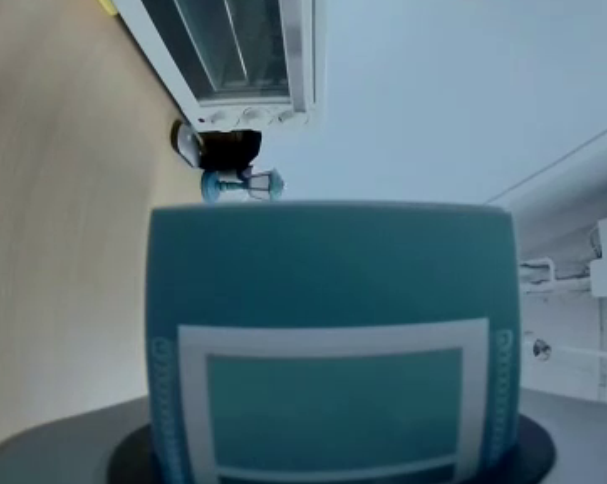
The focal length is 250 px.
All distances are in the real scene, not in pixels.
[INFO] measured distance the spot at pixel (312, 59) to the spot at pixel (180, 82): 20.5cm
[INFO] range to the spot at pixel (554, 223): 175.2cm
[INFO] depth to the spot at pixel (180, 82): 34.2cm
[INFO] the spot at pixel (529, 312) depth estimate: 243.8cm
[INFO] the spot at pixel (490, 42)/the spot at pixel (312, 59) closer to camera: the spot at pixel (312, 59)
